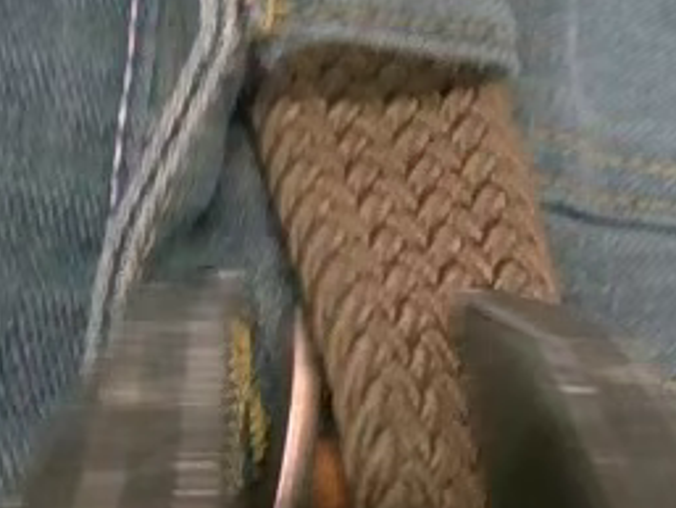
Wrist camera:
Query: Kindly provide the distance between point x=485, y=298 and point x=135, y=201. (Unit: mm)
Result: 38 millimeters
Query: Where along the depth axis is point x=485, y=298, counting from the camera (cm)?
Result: 10.2 centimeters
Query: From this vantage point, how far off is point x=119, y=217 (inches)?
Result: 4.3 inches
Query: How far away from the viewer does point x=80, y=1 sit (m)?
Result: 0.114 meters
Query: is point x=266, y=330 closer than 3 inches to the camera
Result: No
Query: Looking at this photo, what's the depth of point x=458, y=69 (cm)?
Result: 11.9 centimeters
